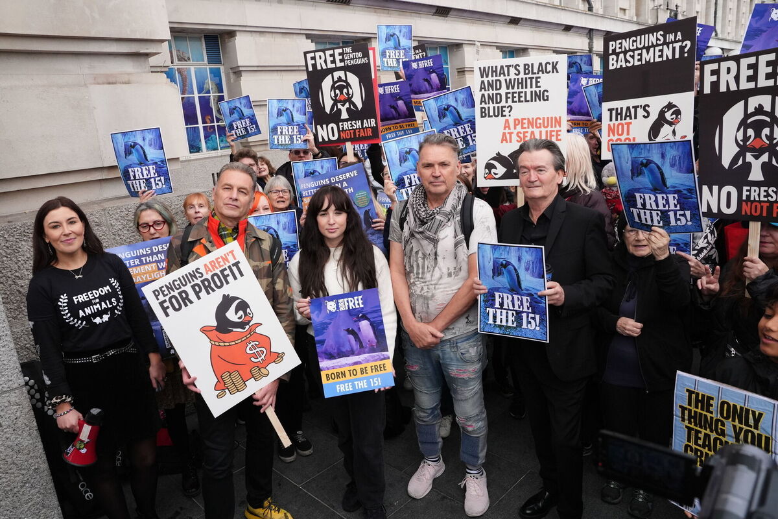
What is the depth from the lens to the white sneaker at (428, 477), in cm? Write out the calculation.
Edge pixels: (442, 457), (412, 498)
Actual span across the view ≈ 26.3 cm
Span in the image = √((442 - 412)² + (498 - 457)²) = 51 px
Focal length ≈ 520 px
Distance from the camera = focal length × actual span / span in the image = 520 × 26.3 / 51 = 268.2 cm
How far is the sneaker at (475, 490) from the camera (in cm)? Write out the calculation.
Edge pixels: (472, 473), (478, 516)
Actual span across the view ≈ 21.7 cm
Span in the image = √((478 - 472)² + (516 - 473)²) = 43 px
Distance from the camera = focal length × actual span / span in the image = 520 × 21.7 / 43 = 262.4 cm
